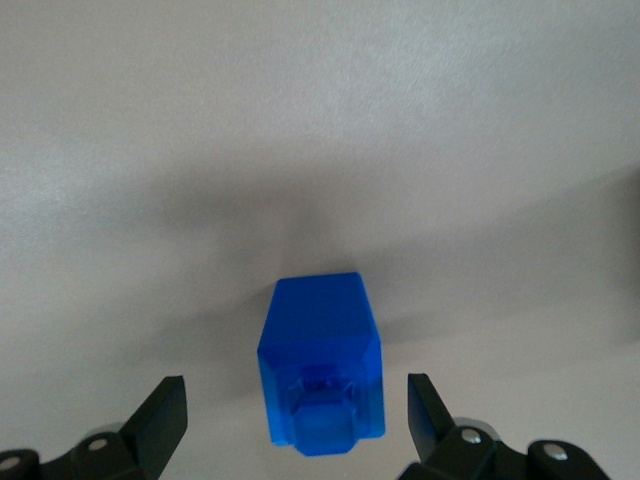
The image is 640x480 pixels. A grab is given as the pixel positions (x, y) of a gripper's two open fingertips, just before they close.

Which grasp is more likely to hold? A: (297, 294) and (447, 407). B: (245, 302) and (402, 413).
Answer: B

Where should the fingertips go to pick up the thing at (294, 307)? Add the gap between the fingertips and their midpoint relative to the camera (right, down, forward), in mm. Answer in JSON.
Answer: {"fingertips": [[240, 374], [404, 357]], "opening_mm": 70, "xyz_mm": [-1, 53, 164]}

